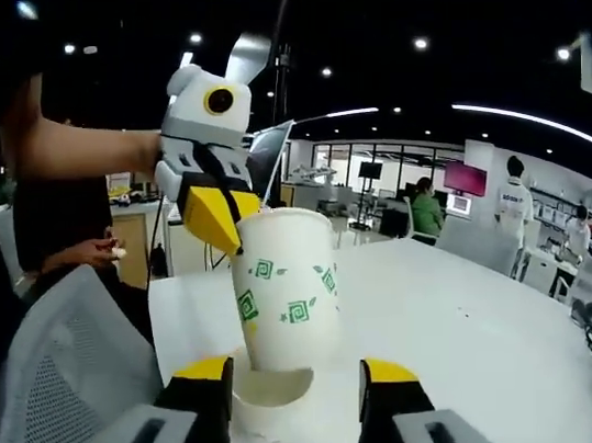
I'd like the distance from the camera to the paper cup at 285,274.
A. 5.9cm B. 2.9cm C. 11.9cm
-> C
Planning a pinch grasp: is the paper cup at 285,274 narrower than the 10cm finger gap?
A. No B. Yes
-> B
